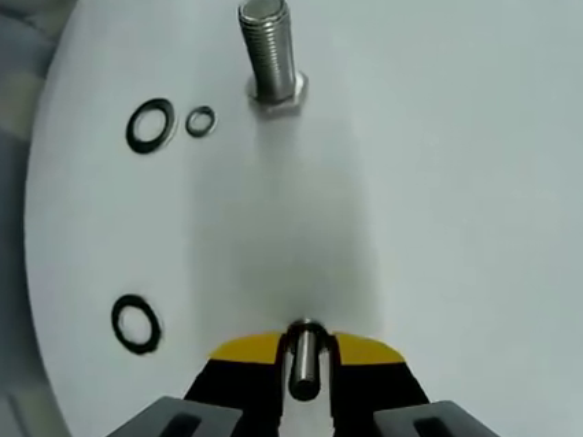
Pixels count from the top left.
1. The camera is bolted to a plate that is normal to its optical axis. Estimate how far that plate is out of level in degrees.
8 degrees.
